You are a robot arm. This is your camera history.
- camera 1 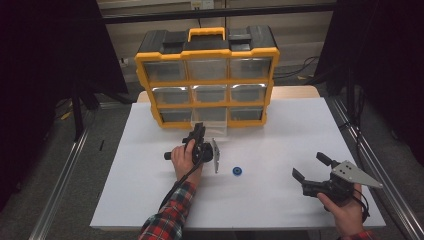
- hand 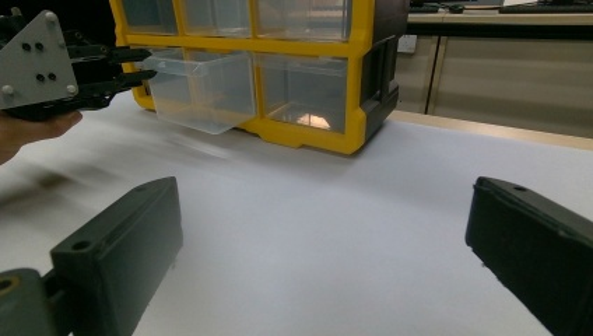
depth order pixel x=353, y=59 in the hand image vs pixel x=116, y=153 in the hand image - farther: Pixel x=116, y=153 in the hand image.
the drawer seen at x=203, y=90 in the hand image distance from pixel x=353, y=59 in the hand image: 151 mm.
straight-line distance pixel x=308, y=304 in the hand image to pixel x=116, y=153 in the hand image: 312 mm.
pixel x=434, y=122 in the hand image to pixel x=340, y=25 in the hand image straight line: 240 mm.
